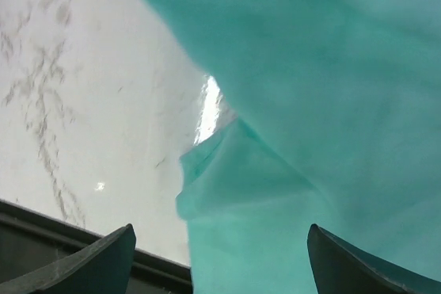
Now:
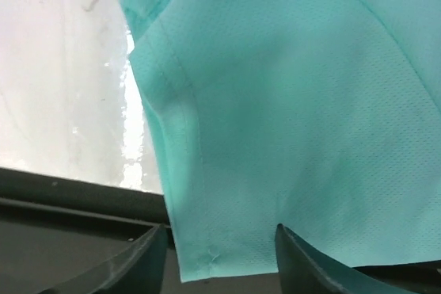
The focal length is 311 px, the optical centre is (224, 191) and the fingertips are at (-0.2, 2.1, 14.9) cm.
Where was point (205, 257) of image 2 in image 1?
out of view
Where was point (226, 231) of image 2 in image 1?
[223, 289]
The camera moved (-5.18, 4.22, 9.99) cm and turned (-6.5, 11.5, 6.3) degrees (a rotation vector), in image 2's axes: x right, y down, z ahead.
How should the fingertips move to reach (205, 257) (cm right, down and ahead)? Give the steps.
Same point in image 1: out of view, so can't triangulate
Estimated depth ≈ 14.9 cm
Right of the camera = (x - centre x) · depth / focal length = (205 - 224) · 14.9 / 311 = -0.9 cm
Down from the camera = (y - centre y) · depth / focal length = (257 - 191) · 14.9 / 311 = 3.2 cm
Offset = (right, down, depth) - fingertips = (-0.9, 3.2, 14.9) - (-0.2, 2.1, 14.9) = (-0.7, 1.1, 0.0) cm
Between the fingers? yes
